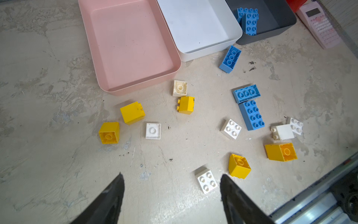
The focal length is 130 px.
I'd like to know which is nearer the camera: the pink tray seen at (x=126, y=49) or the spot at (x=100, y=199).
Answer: the spot at (x=100, y=199)
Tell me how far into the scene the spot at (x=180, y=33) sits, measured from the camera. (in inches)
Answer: 14.0 in
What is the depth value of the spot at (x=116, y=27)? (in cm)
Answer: 34.3 cm
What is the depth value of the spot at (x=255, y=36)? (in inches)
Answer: 13.0 in
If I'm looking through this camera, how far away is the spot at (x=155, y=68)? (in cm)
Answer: 32.3 cm
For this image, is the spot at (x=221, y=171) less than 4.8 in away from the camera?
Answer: no
